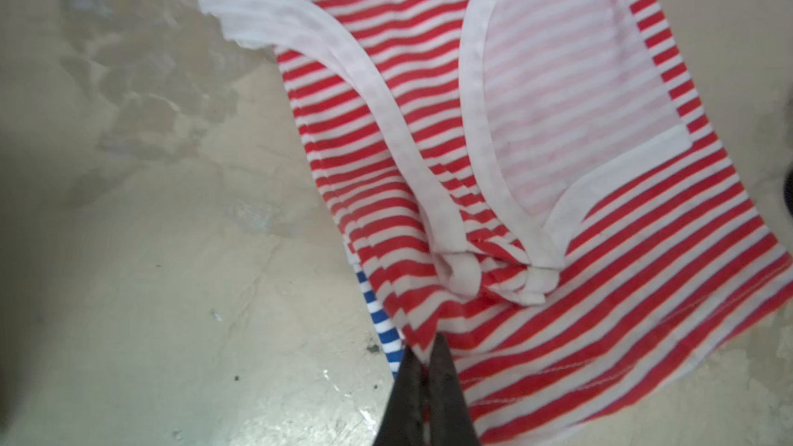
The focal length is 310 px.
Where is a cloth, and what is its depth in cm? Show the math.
Pixel: (584, 249)
Endpoints: (328, 205), (659, 6)
Apparent span = sqrt((659 - 328)^2 + (205 - 6)^2) = 386 px
Actual span: about 20.4 cm
Depth = focal length * actual span / apparent span = 310 * 20.4 / 386 = 16.4 cm
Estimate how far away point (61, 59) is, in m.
0.157
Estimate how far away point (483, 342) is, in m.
0.140
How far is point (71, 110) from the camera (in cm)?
15.5
